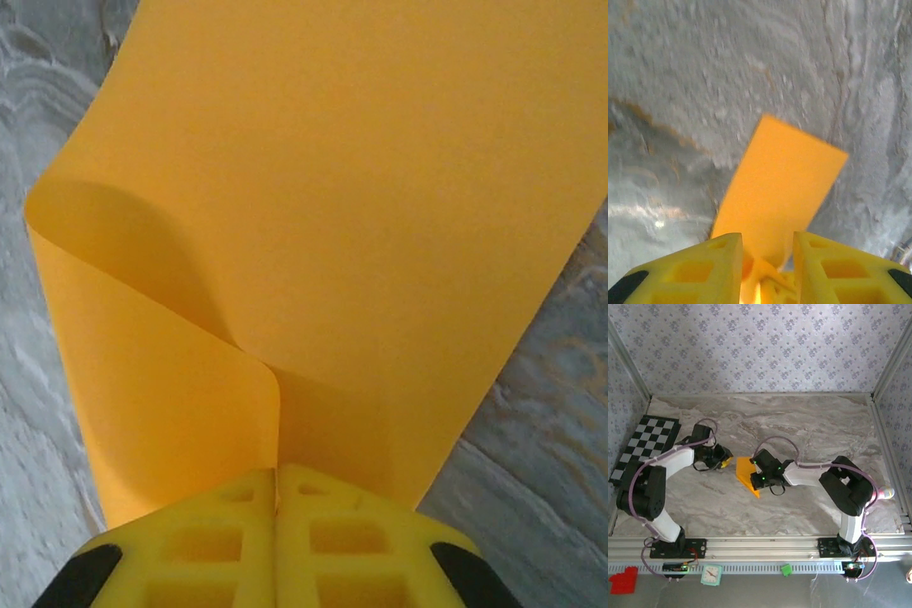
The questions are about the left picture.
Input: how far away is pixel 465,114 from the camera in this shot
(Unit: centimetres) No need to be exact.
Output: 8 centimetres.
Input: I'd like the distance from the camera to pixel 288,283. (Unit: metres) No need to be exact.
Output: 0.09 metres.
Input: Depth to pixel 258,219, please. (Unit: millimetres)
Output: 94 millimetres.
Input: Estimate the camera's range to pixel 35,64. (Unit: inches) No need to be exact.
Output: 4 inches.
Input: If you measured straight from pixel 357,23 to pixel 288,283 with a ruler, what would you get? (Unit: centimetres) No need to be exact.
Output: 5 centimetres.
